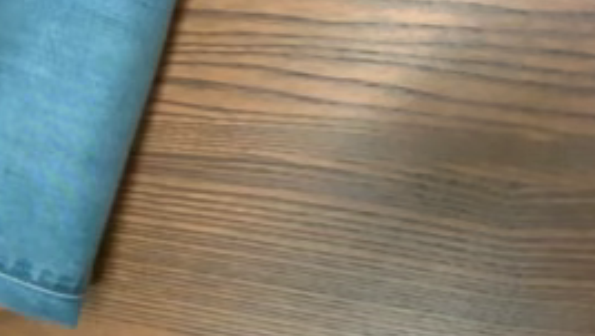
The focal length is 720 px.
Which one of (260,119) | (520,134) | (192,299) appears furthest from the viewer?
(192,299)

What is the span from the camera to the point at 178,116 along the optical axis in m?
0.324

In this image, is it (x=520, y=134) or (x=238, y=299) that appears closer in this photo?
(x=520, y=134)

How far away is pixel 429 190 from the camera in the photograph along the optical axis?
30.3 centimetres

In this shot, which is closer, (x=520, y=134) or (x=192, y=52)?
(x=520, y=134)

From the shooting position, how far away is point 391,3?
0.959ft

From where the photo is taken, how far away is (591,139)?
285 mm

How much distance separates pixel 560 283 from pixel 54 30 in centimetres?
23.7

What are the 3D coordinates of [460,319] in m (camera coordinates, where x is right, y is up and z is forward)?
(0.068, -0.064, 0.311)

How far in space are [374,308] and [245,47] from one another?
0.126 metres

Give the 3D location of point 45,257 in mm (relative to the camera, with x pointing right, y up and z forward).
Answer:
(-120, -42, 331)

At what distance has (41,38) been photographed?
1.015 feet

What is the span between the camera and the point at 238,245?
0.330 m

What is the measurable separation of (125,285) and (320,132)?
126mm

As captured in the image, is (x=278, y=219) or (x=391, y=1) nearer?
(x=391, y=1)

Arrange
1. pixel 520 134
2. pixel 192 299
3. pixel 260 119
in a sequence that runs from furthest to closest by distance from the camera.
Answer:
pixel 192 299 > pixel 260 119 > pixel 520 134

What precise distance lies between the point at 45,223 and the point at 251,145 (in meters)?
0.104

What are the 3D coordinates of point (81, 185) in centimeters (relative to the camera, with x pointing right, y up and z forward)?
(-9.9, -0.8, 32.1)

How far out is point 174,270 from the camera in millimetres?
340

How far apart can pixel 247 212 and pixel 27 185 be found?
103 millimetres

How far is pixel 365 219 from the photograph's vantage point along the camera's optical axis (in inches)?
12.32

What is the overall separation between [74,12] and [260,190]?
11.2 cm

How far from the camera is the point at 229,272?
33.3cm
